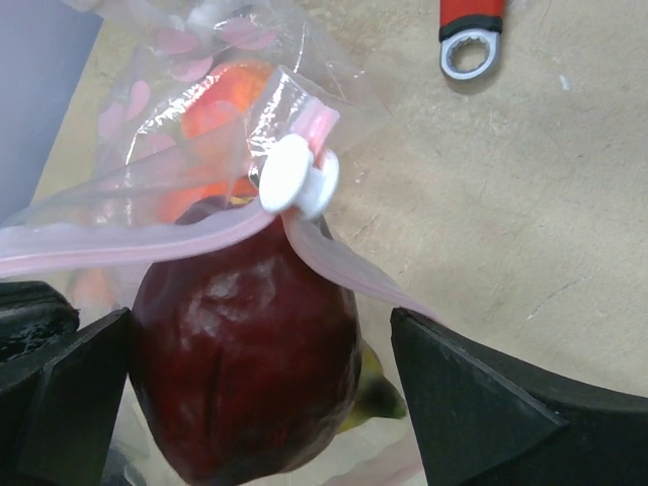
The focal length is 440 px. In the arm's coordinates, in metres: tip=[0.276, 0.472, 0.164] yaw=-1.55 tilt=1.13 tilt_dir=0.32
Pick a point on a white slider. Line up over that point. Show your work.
White slider: pixel (296, 184)
Spot straight below the gripper: (261, 326)
Offset right in the picture: about 0.043 m
Offset up in the picture: about 0.024 m
Picture right, in the arm's axes = (cos(yaw), sin(yaw)) = (cos(-1.55), sin(-1.55)) = (0.021, -1.000)
Picture up, in the arm's axes = (-sin(yaw), cos(yaw)) = (1.000, 0.021)
Move = offset right * picture right + offset up * picture up = 0.043 * (0.021, -1.000) + 0.024 * (1.000, 0.021) = (0.025, -0.042) m
New position = tip + move = (0.276, 0.472) + (0.025, -0.042) = (0.301, 0.430) m
Length of the move = sqrt(0.025^2 + (-0.042)^2) = 0.049 m
Lined up before the move (within 0.02 m)? 0.049 >= 0.02, so no
